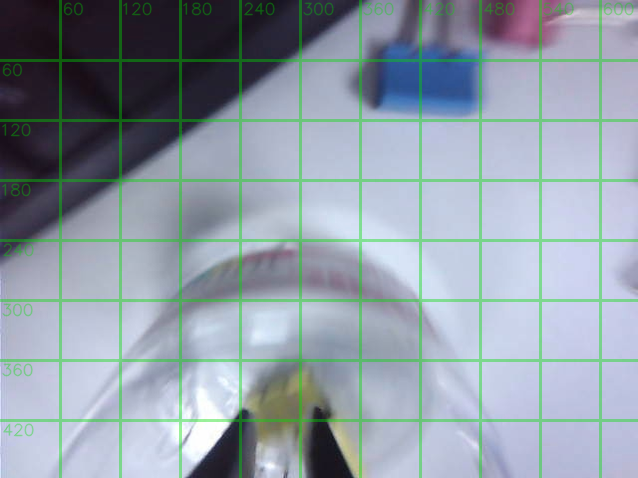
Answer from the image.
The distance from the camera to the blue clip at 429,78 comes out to 12cm.
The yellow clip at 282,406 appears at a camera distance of 15cm.
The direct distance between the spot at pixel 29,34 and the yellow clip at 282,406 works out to 12cm.
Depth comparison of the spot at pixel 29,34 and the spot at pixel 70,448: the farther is the spot at pixel 70,448.
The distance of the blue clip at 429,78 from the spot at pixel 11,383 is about 16cm.
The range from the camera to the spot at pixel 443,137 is 13cm.
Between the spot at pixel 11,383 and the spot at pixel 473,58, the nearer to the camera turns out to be the spot at pixel 473,58.
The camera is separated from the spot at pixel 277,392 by 14cm.
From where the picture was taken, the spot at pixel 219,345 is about 14cm away.
